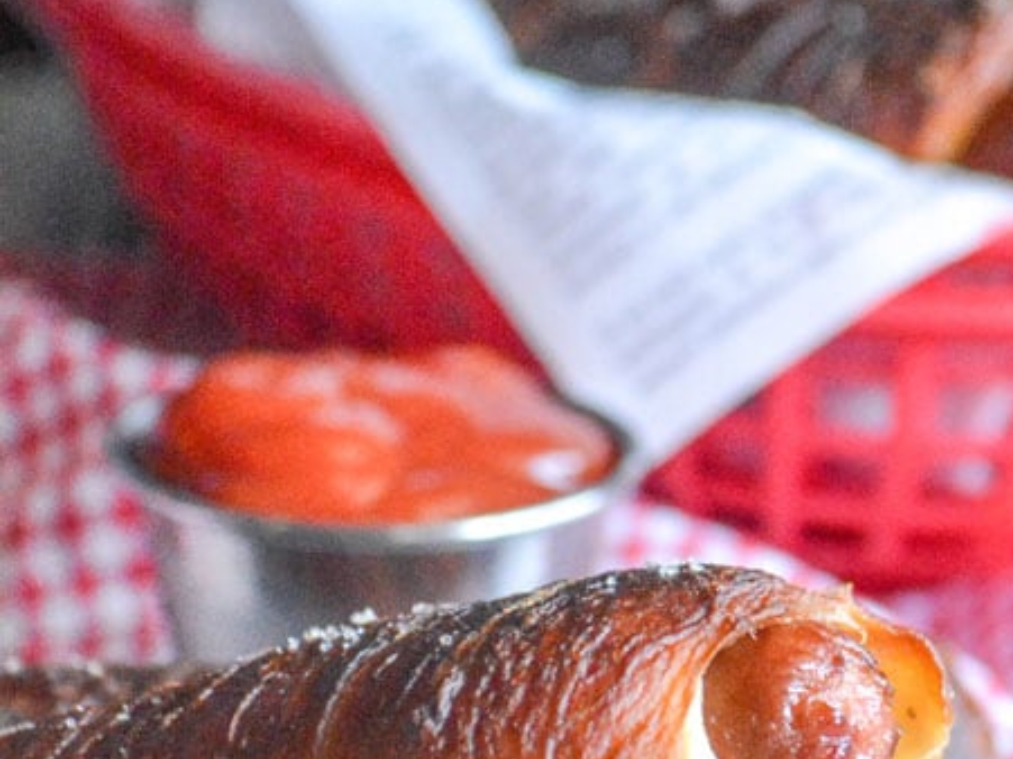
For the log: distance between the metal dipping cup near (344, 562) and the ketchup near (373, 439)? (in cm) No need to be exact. That's roughly 2 centimetres.
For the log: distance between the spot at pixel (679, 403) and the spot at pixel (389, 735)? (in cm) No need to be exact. That's roughly 16 centimetres.
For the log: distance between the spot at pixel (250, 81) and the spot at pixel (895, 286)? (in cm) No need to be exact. That's roughly 11 centimetres.
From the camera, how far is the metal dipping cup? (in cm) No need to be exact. Close to 42 centimetres.
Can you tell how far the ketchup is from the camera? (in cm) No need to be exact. Estimated at 43 centimetres.
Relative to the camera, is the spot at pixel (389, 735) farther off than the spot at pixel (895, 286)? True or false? false
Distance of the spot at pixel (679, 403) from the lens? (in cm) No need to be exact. Approximately 48 centimetres.
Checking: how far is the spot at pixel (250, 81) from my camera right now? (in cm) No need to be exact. 52 centimetres, roughly.
